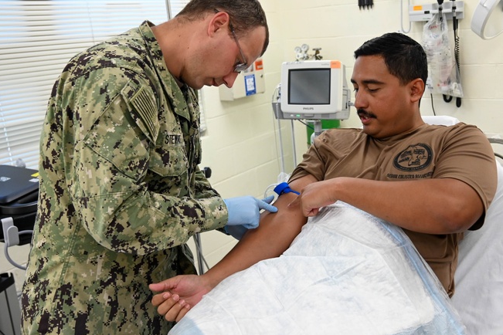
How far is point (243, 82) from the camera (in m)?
3.400
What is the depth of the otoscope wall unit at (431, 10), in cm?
305.9
